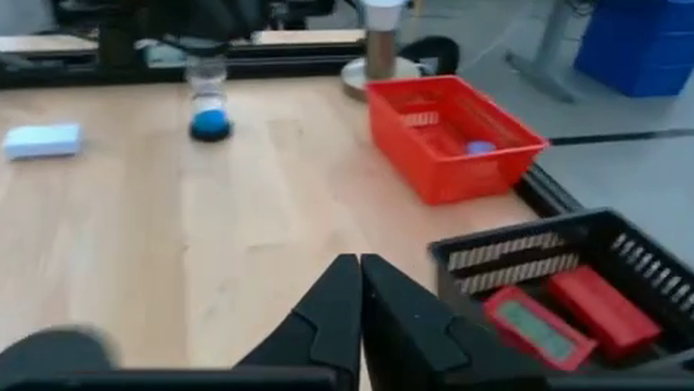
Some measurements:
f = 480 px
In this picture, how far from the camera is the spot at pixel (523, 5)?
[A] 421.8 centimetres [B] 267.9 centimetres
[A]
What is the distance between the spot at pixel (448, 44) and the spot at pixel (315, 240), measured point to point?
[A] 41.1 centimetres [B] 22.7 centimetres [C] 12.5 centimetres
[A]
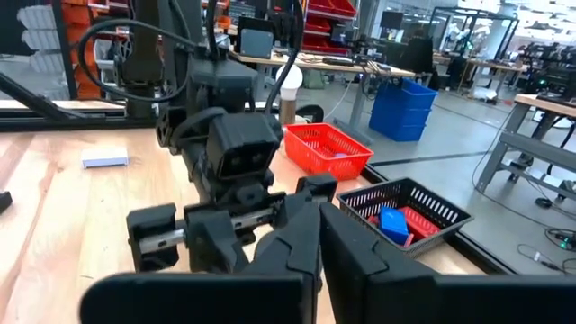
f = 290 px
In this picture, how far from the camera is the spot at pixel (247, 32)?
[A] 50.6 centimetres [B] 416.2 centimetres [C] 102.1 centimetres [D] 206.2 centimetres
[D]
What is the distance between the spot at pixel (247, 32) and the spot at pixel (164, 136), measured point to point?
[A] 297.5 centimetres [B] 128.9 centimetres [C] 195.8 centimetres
[C]
